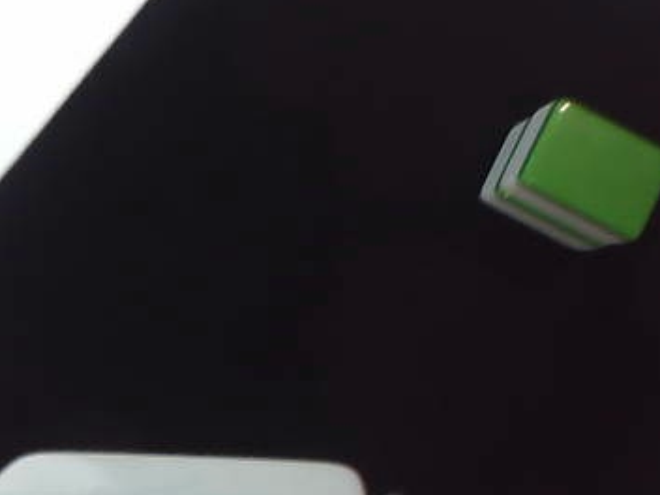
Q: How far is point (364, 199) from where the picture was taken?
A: about 322 mm
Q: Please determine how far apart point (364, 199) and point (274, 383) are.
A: about 76 mm
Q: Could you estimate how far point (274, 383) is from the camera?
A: about 312 mm
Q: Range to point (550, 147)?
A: about 290 mm
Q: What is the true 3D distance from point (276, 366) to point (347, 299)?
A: about 36 mm
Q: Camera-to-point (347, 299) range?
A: about 319 mm
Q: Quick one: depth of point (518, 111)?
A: about 335 mm
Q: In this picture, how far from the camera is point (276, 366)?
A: about 313 mm
